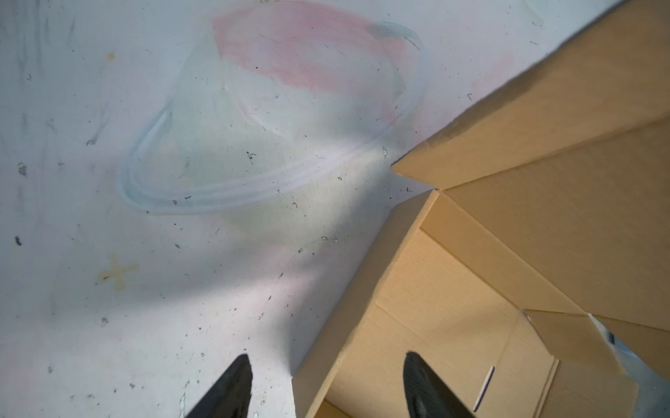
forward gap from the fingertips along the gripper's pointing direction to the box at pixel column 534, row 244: 2.2 in
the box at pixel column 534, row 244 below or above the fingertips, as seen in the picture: above
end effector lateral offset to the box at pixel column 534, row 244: 4.9 in to the right
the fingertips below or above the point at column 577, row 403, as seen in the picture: above
